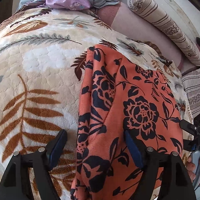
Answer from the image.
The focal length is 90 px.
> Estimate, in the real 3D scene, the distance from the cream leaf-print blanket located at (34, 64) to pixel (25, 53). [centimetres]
roughly 4.9 cm
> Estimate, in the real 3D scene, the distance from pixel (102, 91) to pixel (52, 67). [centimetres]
roughly 11.1 cm
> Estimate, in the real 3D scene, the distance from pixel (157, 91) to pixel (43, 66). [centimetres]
roughly 23.5 cm
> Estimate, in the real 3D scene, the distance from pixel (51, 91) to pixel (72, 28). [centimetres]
roughly 24.6 cm
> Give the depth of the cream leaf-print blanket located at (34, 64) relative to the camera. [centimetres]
roughly 13.6 cm
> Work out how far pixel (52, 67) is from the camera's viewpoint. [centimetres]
roughly 15.1 cm
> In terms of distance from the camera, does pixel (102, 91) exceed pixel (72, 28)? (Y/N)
N
